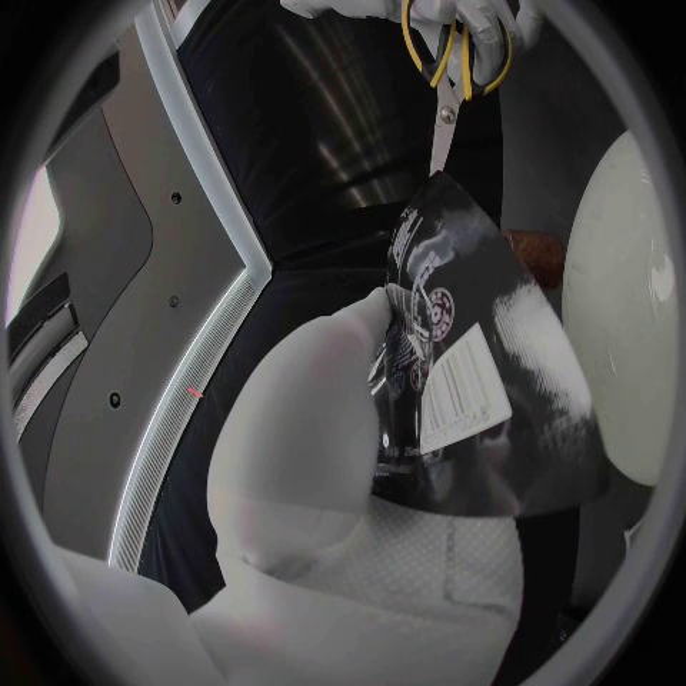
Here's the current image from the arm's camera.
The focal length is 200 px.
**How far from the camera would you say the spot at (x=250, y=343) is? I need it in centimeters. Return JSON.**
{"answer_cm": 135.7}

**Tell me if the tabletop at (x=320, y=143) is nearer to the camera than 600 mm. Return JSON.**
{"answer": false}

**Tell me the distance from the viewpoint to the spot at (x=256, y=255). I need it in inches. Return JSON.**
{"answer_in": 63.0}

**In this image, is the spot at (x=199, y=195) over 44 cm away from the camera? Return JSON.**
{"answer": true}

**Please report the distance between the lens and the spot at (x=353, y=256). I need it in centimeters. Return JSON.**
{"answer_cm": 131.5}

